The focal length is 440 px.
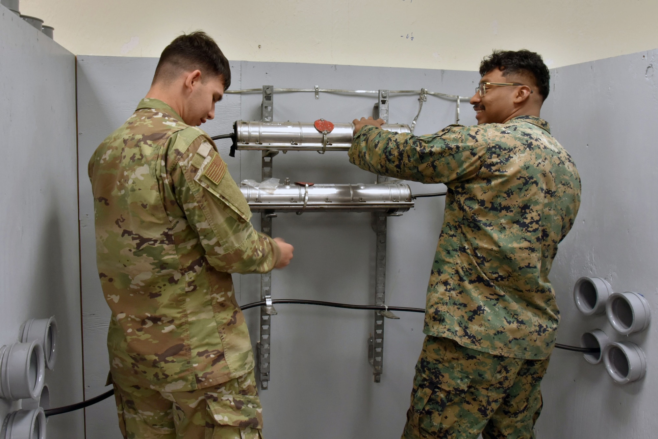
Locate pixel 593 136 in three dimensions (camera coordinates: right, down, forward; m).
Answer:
(0.94, -0.29, 1.55)

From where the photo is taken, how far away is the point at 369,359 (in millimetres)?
1809

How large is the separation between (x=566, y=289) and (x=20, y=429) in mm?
1768

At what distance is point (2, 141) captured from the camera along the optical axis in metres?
0.96

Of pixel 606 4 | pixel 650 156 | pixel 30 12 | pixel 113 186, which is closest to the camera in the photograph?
pixel 113 186

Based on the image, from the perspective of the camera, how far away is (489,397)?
1.25 meters

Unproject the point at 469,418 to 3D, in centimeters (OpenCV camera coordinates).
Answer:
(40, 57, 126)

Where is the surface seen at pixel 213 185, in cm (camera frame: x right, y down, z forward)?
(-26, -8, 98)

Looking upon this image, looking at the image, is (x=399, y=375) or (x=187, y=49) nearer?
(x=187, y=49)

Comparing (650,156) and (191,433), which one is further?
(650,156)

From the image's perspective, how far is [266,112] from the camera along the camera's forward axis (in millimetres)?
1623

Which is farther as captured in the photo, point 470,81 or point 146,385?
point 470,81

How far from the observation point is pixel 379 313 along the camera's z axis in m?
1.74

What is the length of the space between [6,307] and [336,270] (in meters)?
1.09

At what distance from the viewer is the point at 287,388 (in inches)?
69.9

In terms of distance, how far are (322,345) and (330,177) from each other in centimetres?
68

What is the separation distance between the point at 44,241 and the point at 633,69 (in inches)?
72.8

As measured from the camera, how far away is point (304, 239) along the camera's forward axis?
68.2 inches

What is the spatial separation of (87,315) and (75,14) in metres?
1.14

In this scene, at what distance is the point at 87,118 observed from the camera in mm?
1558

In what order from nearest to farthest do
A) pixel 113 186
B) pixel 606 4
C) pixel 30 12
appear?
pixel 113 186 < pixel 30 12 < pixel 606 4

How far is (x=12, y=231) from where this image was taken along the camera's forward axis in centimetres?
101

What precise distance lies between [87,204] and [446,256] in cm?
127
